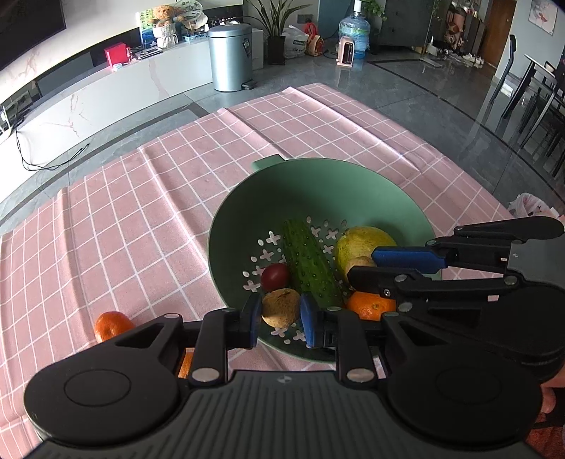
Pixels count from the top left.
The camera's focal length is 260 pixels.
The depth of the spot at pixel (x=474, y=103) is 169.3 centimeters.
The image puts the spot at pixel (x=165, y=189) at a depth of 33.5 centimeters.
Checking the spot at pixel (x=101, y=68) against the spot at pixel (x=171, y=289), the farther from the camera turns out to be the spot at pixel (x=101, y=68).
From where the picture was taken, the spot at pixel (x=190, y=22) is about 115.7 centimeters away.
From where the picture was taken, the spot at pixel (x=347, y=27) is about 164.3 centimeters away.
